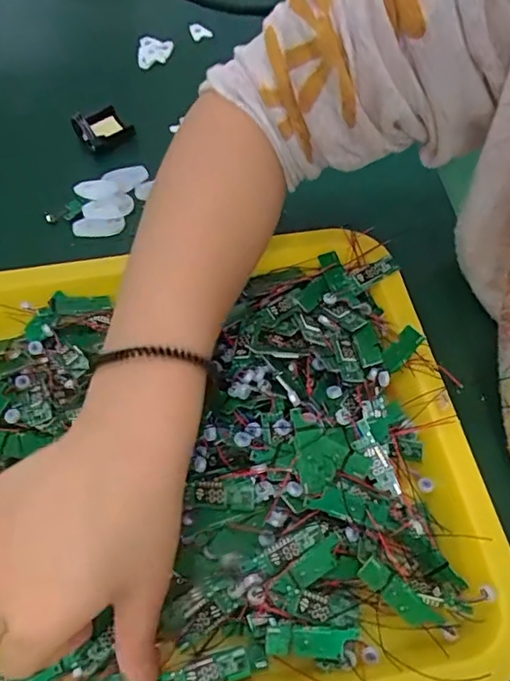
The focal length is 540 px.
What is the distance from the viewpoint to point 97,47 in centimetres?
74.4

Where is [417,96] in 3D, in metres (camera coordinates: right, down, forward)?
(0.070, -0.105, 0.239)

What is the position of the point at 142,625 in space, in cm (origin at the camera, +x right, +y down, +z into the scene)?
(-4.7, 11.9, 22.2)

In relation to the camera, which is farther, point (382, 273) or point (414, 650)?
point (382, 273)

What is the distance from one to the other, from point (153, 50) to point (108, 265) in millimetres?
278

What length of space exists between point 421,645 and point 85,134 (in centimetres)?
41.6

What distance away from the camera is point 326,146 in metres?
0.266

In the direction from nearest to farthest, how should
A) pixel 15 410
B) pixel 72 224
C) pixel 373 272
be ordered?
pixel 15 410 < pixel 373 272 < pixel 72 224

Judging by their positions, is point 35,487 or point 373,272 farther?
point 373,272

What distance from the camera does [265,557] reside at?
25.3 centimetres

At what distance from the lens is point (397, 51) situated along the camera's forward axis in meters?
0.227

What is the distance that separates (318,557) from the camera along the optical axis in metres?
0.254

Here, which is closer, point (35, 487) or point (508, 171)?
point (35, 487)

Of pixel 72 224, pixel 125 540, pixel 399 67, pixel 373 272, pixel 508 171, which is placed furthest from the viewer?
pixel 72 224

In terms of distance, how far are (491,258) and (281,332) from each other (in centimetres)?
12.5

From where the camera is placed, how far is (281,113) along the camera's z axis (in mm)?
270

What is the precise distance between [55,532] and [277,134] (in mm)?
210

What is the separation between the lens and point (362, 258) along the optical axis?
13.42 inches

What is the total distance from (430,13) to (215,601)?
0.863 feet

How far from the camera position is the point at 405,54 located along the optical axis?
0.229m

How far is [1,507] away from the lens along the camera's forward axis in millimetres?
207

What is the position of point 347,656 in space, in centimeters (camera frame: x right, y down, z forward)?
(4.1, 14.2, 23.6)

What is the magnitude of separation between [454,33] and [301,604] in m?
0.248
